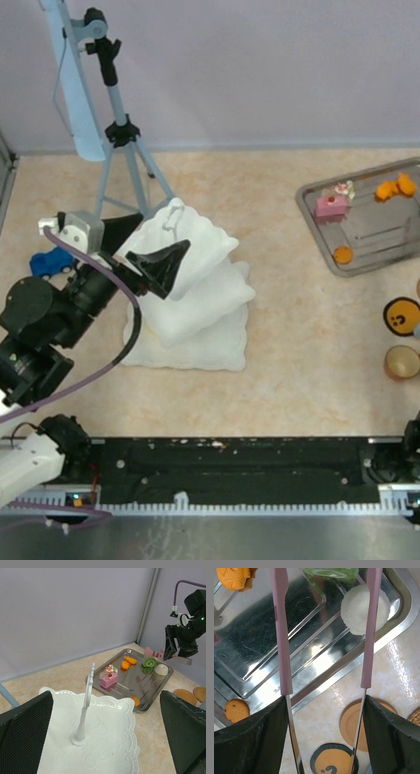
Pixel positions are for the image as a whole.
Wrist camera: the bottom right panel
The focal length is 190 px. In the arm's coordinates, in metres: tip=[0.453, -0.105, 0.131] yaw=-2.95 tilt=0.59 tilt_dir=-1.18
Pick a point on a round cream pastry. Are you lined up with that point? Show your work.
Round cream pastry: pixel (359, 609)
Where the gripper would land: (337, 664)
Gap right in the image ≈ 0.025 m
Gap up in the image ≈ 0.071 m
Image right, in the arm's axes = (cos(yaw), sin(yaw)) = (cos(-2.95), sin(-2.95)) = (-0.982, -0.190)
Image up, in the arm's axes = (-sin(yaw), cos(yaw)) = (0.190, -0.982)
Move = gap right × image right + gap up × image up = 0.025 × (-0.982, -0.190) + 0.071 × (0.190, -0.982) = (-0.011, -0.074) m
New position = tip + move = (0.453, -0.105) + (-0.011, -0.074) = (0.442, -0.179) m
Distance to move = √((-0.011)² + (-0.074)²) = 0.075 m
Lined up (within 0.02 m)? 0.075 ≥ 0.02, so no
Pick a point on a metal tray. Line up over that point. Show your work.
Metal tray: pixel (406, 615)
Where the gripper would land: (337, 664)
Gap right in the image ≈ 0.080 m
Gap up in the image ≈ 0.066 m
Image right, in the arm's axes = (cos(yaw), sin(yaw)) = (cos(-2.95), sin(-2.95)) = (-0.982, -0.190)
Image up, in the arm's axes = (-sin(yaw), cos(yaw)) = (0.190, -0.982)
Move = gap right × image right + gap up × image up = 0.080 × (-0.982, -0.190) + 0.066 × (0.190, -0.982) = (-0.066, -0.080) m
New position = tip + move = (0.453, -0.105) + (-0.066, -0.080) = (0.387, -0.185) m
Distance to move = √((-0.066)² + (-0.080)²) = 0.104 m
Lined up already (within 0.02 m)? 0.104 ≥ 0.02, so no
